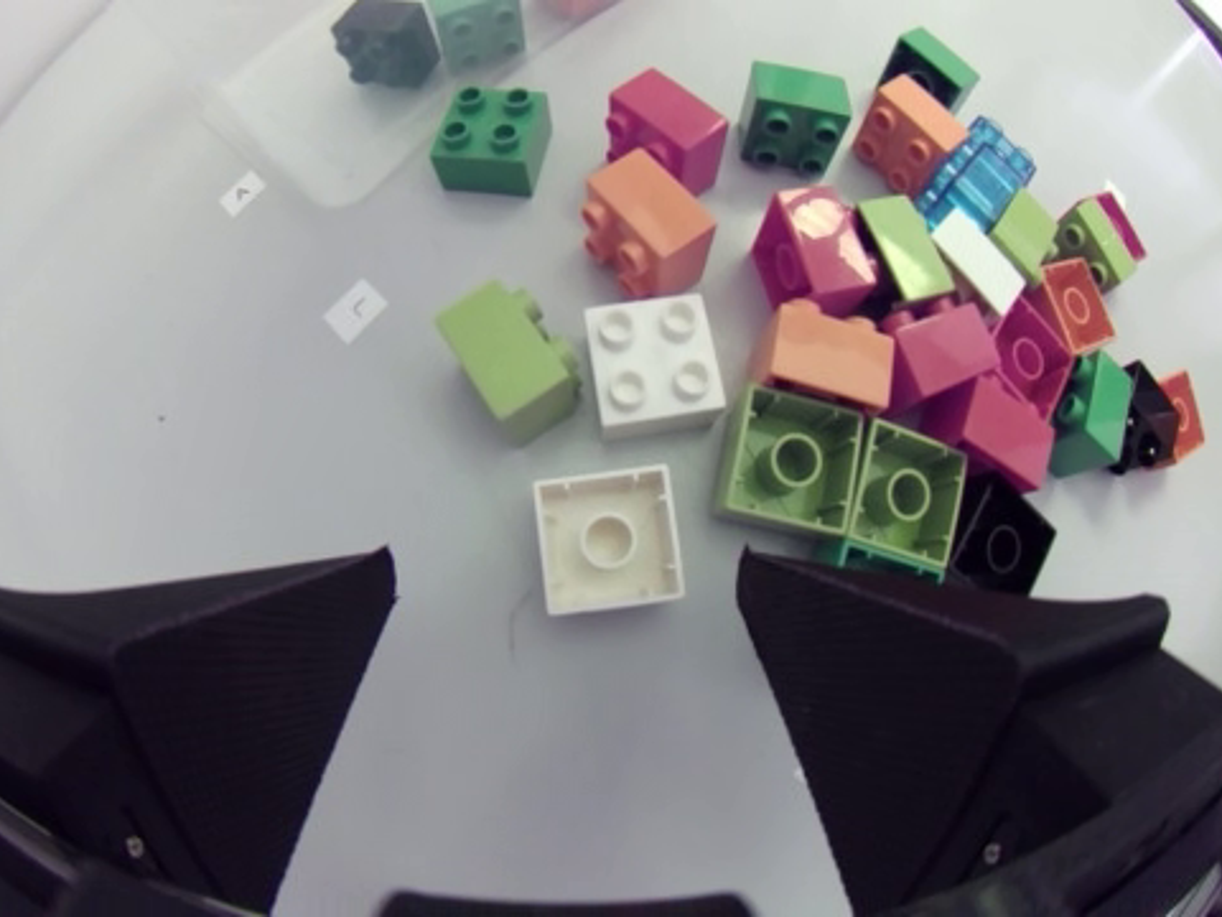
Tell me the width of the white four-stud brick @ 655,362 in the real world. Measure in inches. 1.2 inches
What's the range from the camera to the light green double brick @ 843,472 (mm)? 130 millimetres
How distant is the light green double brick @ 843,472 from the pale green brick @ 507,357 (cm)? 8.6 centimetres
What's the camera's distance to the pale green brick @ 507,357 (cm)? 13.2 centimetres
